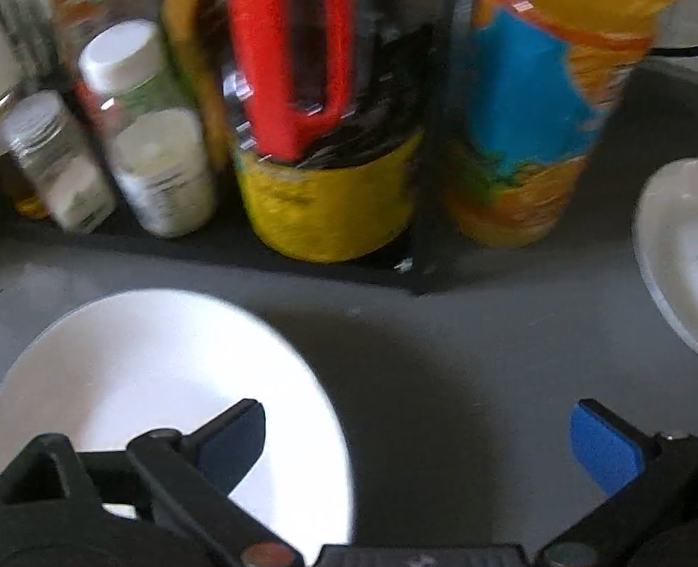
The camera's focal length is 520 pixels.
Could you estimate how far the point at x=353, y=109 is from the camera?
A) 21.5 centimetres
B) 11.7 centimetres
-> A)
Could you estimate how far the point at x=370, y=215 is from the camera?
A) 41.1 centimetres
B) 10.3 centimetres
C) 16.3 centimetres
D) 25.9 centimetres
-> D)
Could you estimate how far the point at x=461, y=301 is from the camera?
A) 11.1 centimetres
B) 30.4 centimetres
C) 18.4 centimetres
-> B)
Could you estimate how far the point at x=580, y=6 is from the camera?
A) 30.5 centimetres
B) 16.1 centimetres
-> B)
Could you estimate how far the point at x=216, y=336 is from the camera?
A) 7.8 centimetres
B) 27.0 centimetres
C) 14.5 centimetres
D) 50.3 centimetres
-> B)
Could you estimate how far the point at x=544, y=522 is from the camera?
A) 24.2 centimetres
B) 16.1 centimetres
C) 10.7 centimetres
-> A)
